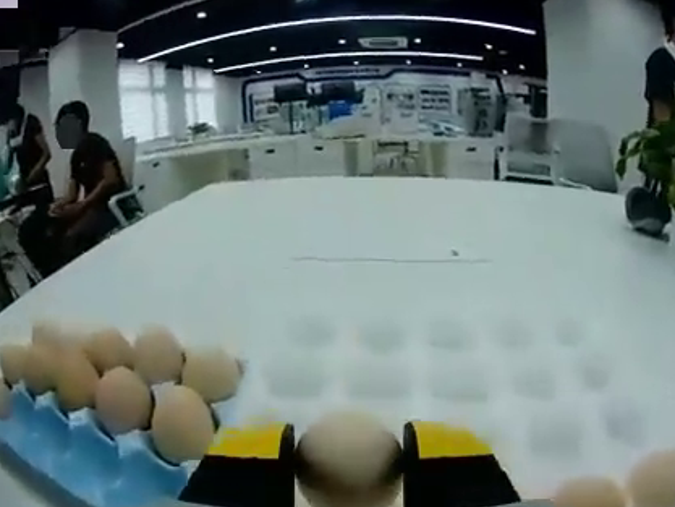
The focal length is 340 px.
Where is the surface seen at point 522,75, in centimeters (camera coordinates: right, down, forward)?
(348.1, -345.4, 520.0)

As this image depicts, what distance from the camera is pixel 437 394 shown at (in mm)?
200

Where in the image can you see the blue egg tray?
[68, 451]

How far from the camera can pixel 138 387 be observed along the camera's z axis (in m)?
0.178

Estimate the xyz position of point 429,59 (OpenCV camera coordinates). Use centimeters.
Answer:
(168.7, -365.4, 548.9)

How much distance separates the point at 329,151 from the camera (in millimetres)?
2595

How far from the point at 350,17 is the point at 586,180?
435.2cm

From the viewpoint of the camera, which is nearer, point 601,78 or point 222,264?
point 222,264

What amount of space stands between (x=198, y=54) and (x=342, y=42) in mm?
2752

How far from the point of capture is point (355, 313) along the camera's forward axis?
0.340 metres

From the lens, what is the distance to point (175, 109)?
562.8cm

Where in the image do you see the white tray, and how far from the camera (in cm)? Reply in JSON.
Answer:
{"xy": [473, 366], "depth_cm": 22.3}

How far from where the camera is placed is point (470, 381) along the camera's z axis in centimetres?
20.9

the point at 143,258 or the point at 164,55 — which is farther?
the point at 164,55

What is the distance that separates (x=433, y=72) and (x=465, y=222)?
20.370ft

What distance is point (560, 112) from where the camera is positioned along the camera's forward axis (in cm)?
291.5

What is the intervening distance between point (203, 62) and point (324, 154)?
5.099 m

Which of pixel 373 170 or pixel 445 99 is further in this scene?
pixel 445 99

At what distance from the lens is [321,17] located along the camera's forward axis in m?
4.307
